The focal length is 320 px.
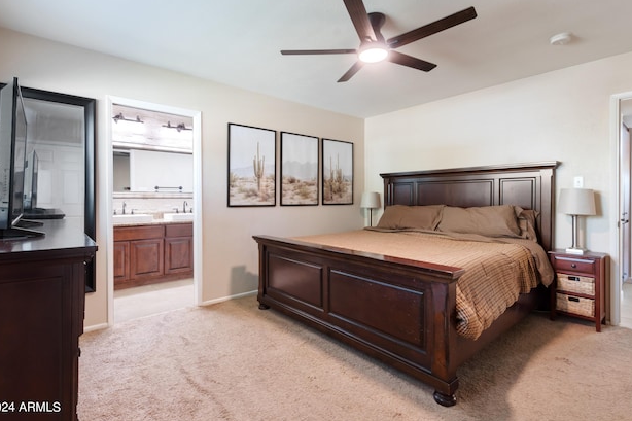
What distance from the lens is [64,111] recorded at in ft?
8.99

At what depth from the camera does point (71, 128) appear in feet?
9.11

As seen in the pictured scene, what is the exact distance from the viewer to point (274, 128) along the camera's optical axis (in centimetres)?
409

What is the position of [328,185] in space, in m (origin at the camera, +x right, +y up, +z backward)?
(0.19, 0.37, -4.74)

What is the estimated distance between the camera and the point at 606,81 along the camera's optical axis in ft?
9.69

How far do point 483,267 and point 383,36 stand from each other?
6.24ft

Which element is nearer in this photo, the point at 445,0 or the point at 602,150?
the point at 445,0

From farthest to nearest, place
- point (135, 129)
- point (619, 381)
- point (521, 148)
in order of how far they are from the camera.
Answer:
point (135, 129), point (521, 148), point (619, 381)

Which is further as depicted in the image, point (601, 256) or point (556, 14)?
point (601, 256)

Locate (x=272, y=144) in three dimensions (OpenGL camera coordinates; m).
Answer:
(-0.56, 0.85, -4.07)

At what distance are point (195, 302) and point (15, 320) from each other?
2756mm

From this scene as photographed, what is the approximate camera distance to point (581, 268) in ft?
9.36

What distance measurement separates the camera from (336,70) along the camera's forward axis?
3.24 m

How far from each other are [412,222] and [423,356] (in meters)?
2.24

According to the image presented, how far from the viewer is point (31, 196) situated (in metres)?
2.33

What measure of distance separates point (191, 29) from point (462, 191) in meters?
3.38

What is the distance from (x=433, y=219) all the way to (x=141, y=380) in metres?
3.28

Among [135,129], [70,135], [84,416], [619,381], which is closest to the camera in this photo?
[84,416]

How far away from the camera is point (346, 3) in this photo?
174cm

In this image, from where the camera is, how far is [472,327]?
5.88 feet

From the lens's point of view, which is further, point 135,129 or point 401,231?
point 135,129

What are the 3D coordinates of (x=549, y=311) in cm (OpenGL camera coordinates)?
(232, -100, -317)

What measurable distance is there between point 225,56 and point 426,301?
2686mm
